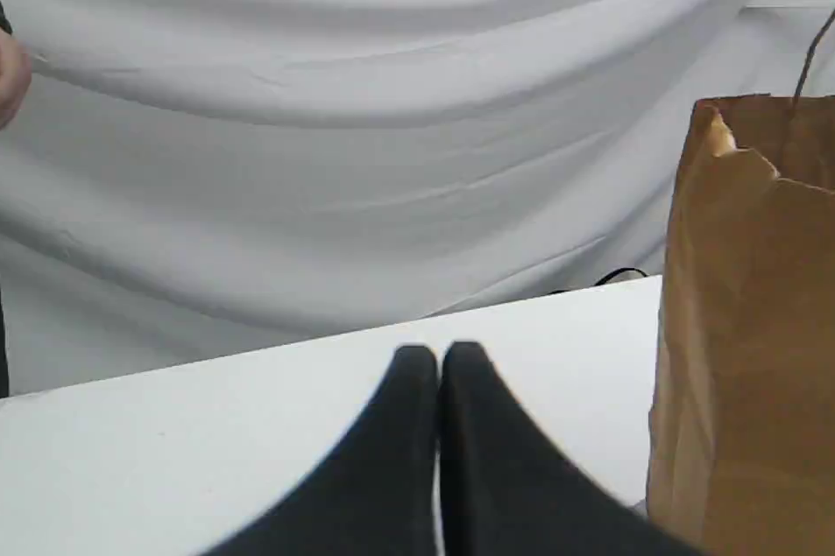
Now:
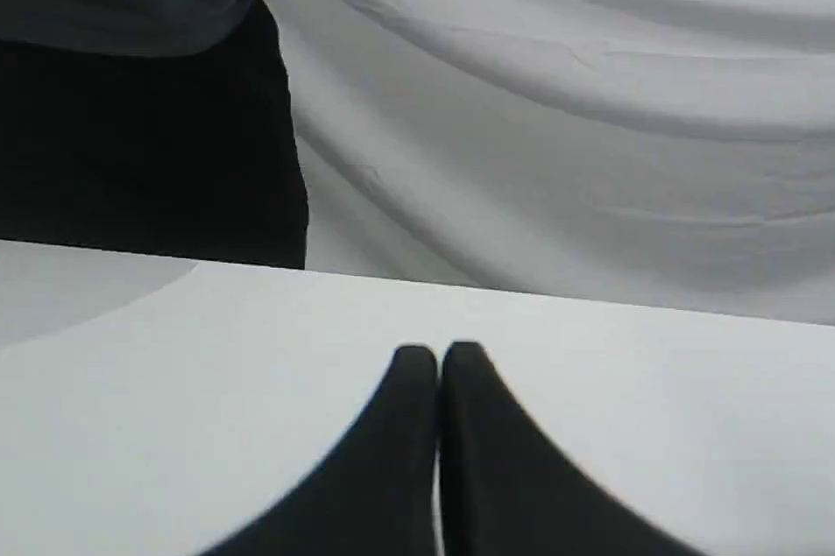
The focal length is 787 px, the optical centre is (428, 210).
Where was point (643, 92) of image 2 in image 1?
[326, 97]
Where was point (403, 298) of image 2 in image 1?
[110, 401]
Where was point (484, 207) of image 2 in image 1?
[200, 239]
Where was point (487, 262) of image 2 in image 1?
[218, 292]
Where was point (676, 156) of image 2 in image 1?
[372, 149]
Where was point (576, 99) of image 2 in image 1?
[263, 115]
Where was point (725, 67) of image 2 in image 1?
[393, 60]
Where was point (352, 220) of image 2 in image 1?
[58, 286]
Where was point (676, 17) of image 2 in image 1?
[337, 22]
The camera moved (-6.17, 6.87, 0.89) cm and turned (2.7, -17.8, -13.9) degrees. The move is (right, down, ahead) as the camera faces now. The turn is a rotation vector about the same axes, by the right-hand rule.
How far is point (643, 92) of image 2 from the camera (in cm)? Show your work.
Match in image 1: (326, 97)
Lens distortion: small
Corrected for the turn = (326, 97) rotated by (-2.7, 17.8, 13.9) degrees = (596, 142)
Shift in y = 142 − 92 = 50 px
Pixels from centre = 142 − 210 = -68 px
Depth = (focal length × move down − pixels from centre × move ahead) / shift = (787 × 6.87 − (-68) × 0.89) / 50 = (5406.69 − (-60.52)) / 50 = 5467.21 / 50 = 109.3 cm
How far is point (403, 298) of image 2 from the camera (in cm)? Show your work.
Match in image 1: (110, 401)
Lens distortion: small
Corrected for the turn = (110, 401) rotated by (-2.7, 17.8, 13.9) degrees = (329, 376)
Shift in y = 376 − 298 = 78 px
Pixels from centre = 376 − 210 = 166 px
Depth = (focal length × move down − pixels from centre × move ahead) / shift = (787 × 6.87 − 166 × 0.89) / 78 = (5406.69 − 147.74) / 78 = 5258.95 / 78 = 67.4 cm
